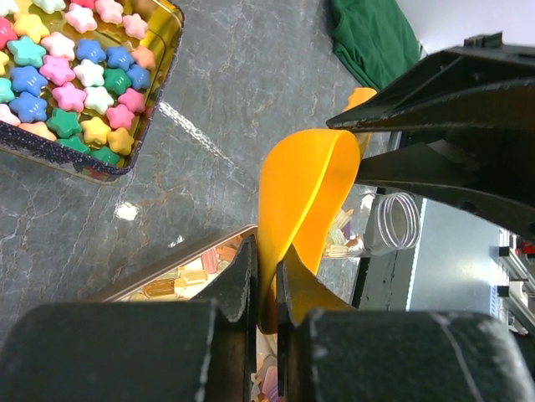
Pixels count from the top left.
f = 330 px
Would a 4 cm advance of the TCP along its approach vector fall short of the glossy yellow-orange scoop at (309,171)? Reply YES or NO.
NO
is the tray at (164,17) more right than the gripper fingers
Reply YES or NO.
NO
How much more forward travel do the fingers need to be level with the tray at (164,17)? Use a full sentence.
The approach-axis offset between the TCP and the tray at (164,17) is 25 cm.
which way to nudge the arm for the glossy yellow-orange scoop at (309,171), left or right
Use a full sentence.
Measured against the claw, the glossy yellow-orange scoop at (309,171) lies right.
